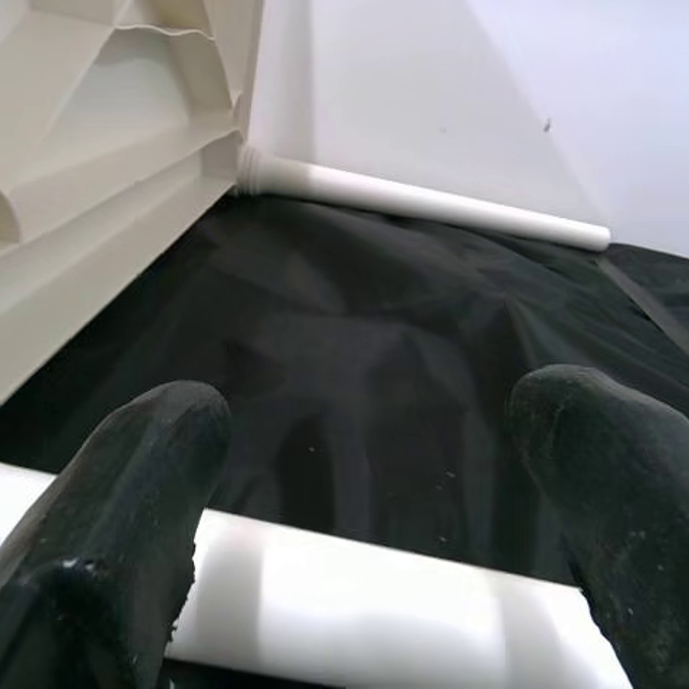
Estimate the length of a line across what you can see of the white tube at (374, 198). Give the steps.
Real size ≈ 38.3 cm
Edge pixels: (240, 168), (601, 249)
Size in the image = √((601 - 240)² + (249 - 168)²) = 370 px
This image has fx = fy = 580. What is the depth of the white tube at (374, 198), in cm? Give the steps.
Depth = focal length · real size / size in the image = 580 · 38.3 / 370 = 60.0 cm
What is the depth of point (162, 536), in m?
0.069
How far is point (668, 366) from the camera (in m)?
0.365
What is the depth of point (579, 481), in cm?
8.0
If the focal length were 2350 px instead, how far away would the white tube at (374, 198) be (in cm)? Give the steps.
Depth = focal length · real size / size in the image = 2350 · 38.3 / 370 = 243.3 cm
